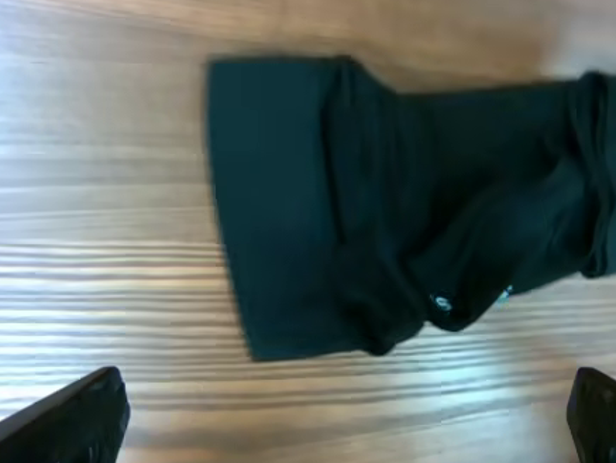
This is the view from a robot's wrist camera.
What's the spacing between the jaw tips and the garment located at (412, 203)?
Answer:
22.1 cm
